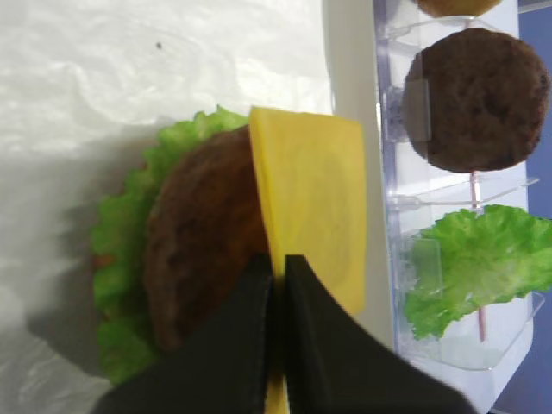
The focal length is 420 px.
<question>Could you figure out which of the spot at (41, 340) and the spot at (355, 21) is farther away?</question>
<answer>the spot at (355, 21)</answer>
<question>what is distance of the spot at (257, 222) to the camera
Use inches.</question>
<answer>approx. 5.3 inches</answer>
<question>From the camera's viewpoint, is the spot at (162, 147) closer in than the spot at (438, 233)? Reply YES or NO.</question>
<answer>YES</answer>
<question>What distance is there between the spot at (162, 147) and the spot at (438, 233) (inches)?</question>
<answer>approx. 8.8 inches</answer>
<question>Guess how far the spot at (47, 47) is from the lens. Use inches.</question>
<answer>approx. 5.2 inches</answer>
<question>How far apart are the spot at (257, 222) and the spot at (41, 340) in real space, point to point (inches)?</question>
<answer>approx. 3.0 inches</answer>
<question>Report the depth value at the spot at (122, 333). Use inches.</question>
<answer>approx. 5.0 inches</answer>
